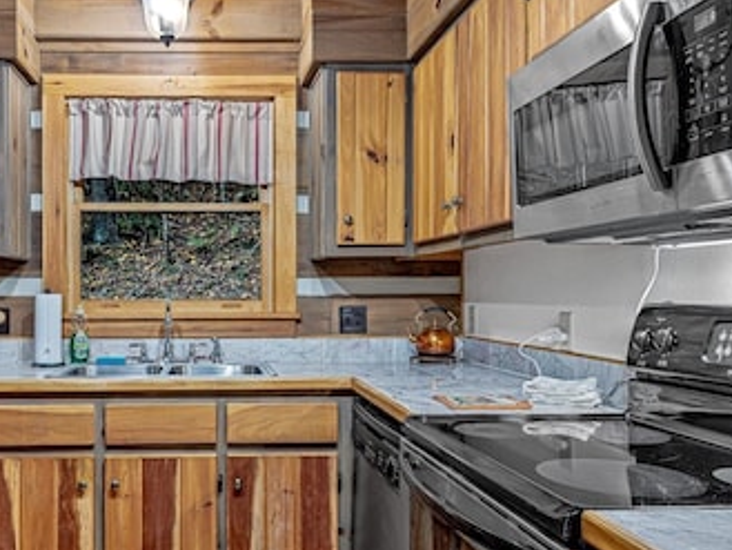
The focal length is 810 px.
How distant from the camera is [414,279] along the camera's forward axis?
3524 millimetres

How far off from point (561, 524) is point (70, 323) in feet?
8.47

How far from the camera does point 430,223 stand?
2962mm

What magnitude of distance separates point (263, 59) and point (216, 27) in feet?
0.77

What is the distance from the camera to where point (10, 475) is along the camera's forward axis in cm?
254

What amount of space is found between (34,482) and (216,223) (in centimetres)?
136

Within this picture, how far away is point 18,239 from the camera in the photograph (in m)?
3.01

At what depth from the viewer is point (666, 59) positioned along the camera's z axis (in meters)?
1.39

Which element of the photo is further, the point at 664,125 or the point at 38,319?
the point at 38,319

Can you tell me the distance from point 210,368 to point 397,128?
3.93 feet

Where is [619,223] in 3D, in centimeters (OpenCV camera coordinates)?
(46, -9, 163)

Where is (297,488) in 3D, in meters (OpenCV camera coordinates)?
(-0.24, 0.73, 2.75)

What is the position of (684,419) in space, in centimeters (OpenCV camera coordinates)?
(63, 30, 176)

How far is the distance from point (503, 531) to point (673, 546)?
1.14 ft

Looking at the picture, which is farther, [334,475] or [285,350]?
[285,350]

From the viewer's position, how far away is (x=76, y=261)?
3.27 metres

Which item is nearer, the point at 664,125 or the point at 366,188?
the point at 664,125

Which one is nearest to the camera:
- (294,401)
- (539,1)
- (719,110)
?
(719,110)

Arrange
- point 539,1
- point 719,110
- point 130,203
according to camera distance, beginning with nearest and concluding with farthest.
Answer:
1. point 719,110
2. point 539,1
3. point 130,203

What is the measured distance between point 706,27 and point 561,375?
4.66ft

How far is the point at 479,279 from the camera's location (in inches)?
134

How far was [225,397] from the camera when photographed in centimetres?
272

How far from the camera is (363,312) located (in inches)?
137
